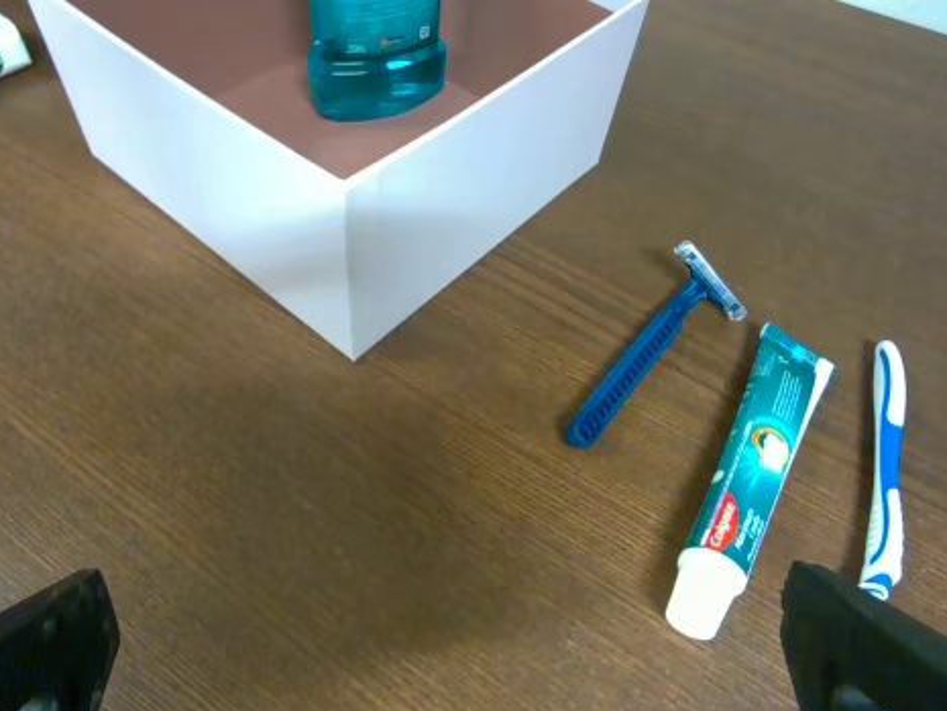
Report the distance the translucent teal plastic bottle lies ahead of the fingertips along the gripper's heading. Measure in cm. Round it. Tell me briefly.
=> 31 centimeters or so.
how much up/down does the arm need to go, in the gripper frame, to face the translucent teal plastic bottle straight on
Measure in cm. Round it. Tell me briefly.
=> Looks like 7 centimeters up.
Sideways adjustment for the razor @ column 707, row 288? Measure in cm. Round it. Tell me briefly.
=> My estimate is 13 centimeters right.
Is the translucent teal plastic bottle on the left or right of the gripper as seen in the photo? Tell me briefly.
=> left
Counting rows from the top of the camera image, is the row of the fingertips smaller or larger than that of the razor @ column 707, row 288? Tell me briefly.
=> The row number is larger for the fingertips.
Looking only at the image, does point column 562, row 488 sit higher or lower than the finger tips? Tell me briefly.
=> In the image, point column 562, row 488 appears higher than the finger tips.
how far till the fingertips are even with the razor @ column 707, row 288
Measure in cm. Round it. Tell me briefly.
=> 22 centimeters along the approach axis.
